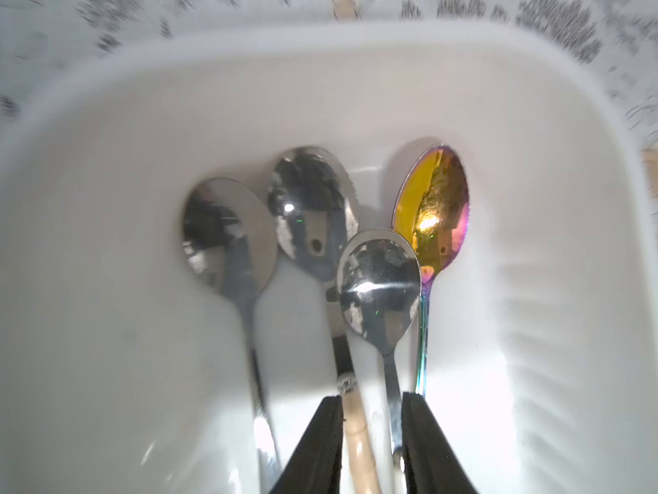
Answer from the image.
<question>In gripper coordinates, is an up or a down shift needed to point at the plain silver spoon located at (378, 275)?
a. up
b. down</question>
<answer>a. up</answer>
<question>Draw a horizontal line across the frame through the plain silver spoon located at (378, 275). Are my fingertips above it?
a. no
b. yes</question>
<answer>a. no</answer>
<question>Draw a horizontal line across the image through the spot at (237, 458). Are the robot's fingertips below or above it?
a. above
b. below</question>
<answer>a. above</answer>
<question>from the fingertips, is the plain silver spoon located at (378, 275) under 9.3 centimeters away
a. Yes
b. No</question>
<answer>a. Yes</answer>
